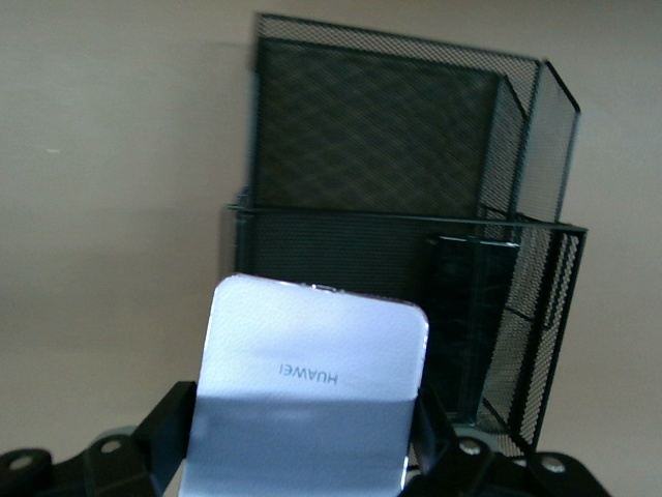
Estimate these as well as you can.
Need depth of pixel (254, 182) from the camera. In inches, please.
About 14.9 in.
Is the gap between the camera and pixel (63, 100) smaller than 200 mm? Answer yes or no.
No
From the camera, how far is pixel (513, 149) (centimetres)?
Maybe 37.7 cm.
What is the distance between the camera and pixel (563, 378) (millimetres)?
Looks like 514 mm.
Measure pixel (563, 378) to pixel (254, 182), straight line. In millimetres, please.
457 mm
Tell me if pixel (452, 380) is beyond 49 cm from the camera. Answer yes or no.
No
